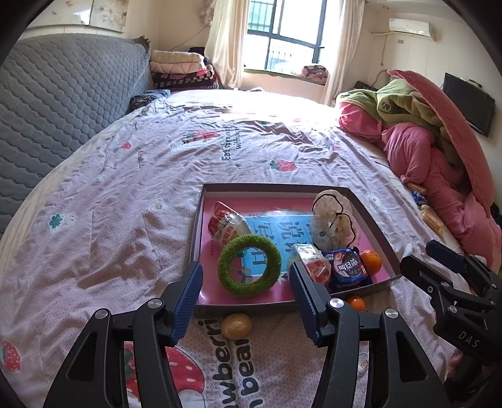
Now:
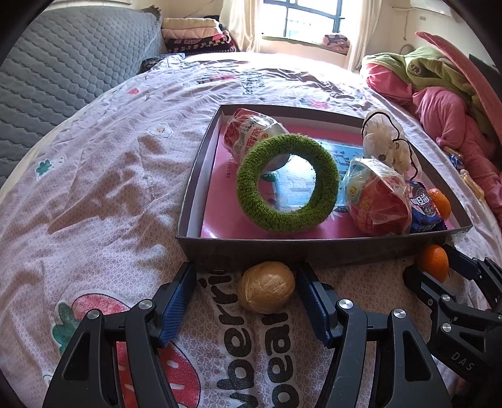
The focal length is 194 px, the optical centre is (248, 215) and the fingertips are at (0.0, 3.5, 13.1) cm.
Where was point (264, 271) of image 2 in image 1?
[234, 319]
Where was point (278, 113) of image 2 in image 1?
[249, 189]
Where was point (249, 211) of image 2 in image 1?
[225, 286]
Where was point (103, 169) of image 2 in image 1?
[117, 238]
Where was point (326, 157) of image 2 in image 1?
[272, 250]
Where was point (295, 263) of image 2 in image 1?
[252, 314]
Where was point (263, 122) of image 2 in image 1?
[234, 220]
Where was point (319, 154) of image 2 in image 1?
[268, 249]
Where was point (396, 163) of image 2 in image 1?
[339, 231]
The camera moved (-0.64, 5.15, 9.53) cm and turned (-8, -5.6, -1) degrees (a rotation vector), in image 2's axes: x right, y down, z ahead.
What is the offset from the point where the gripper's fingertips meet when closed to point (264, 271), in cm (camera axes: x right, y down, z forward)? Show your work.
In image 1: (234, 319)
Lens distortion: too large to triangulate
Estimated depth ~ 9.9 cm
Right of the camera = (x - centre x) * depth / focal length = (264 - 248) * 9.9 / 194 = 0.8 cm
Down from the camera = (y - centre y) * depth / focal length = (271 - 215) * 9.9 / 194 = 2.9 cm
Offset = (right, down, depth) - fingertips = (0.8, 2.9, 9.9) - (0.0, 3.5, 13.1) = (0.8, -0.6, -3.2) cm
Between the fingers? maybe
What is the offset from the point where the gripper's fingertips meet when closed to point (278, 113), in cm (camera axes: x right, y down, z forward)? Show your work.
In image 1: (249, 189)
Lens distortion: too large to triangulate
Estimated depth ~ 25.4 cm
Right of the camera ~ 4.5 cm
Down from the camera ~ -14.9 cm
Offset = (right, down, depth) - fingertips = (4.5, -14.9, 25.4) - (0.0, 3.5, 13.1) = (4.5, -18.4, 12.3) cm
Between the fingers? no
